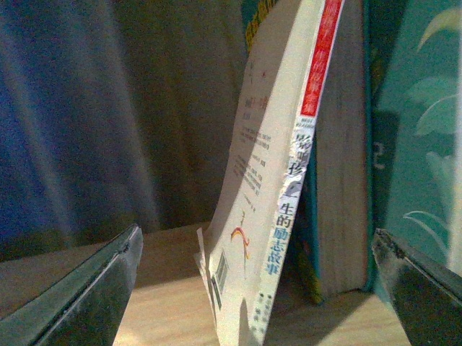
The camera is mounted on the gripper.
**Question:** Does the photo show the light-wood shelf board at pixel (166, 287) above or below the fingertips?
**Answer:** Below

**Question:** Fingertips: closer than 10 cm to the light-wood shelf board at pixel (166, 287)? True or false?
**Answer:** False

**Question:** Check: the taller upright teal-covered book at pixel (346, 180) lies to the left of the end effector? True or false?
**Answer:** False

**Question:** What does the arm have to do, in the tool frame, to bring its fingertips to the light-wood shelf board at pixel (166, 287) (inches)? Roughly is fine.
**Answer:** Left 3 in, then down 7 in, then forward 5 in

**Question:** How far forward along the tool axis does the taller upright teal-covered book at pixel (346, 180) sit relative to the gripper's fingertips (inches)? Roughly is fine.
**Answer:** Approximately 4 in

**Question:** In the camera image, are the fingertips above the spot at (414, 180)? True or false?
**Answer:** False

